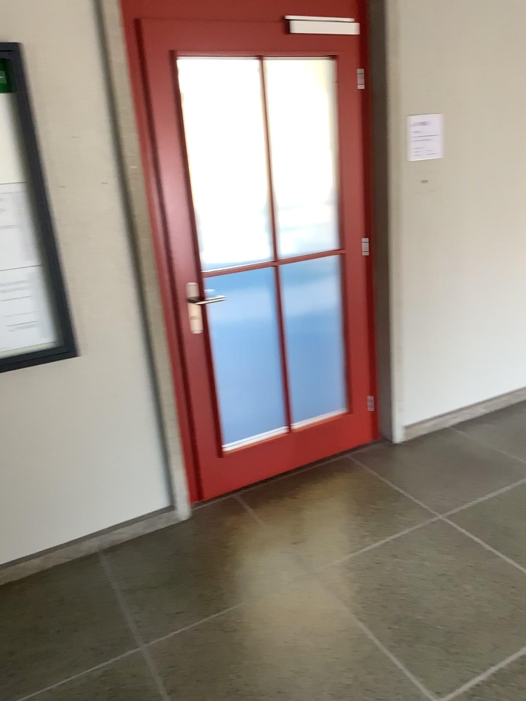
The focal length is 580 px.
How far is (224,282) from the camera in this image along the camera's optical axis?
8.65 ft

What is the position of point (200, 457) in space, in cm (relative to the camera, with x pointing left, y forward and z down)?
(29, 278, 55)

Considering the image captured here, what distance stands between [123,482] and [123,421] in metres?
0.28

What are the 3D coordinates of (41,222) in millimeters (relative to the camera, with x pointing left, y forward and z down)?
(821, 2174, -450)

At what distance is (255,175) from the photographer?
2.61 metres

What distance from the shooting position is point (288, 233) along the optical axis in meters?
2.77

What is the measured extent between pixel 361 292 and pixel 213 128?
3.68 ft

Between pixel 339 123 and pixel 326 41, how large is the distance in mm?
357

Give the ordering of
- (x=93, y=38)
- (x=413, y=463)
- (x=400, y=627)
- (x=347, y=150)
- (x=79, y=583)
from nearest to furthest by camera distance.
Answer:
(x=400, y=627) → (x=93, y=38) → (x=79, y=583) → (x=347, y=150) → (x=413, y=463)

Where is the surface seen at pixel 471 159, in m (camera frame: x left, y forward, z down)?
(-1.12, 3.12, -0.98)

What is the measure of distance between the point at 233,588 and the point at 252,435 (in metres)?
0.83

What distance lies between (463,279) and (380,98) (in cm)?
111

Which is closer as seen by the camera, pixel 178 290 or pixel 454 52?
pixel 178 290

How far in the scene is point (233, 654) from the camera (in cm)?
192

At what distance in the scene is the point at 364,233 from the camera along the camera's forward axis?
2949mm

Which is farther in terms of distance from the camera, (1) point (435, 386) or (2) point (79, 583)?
(1) point (435, 386)

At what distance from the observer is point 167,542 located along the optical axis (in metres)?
2.54

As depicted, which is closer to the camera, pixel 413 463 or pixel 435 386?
pixel 413 463

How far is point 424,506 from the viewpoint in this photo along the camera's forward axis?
264 centimetres

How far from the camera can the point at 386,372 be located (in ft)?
10.4

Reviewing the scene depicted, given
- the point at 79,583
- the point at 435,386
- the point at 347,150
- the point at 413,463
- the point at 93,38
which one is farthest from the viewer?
the point at 435,386

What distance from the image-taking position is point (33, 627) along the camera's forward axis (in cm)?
211

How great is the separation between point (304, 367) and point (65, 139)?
5.00ft
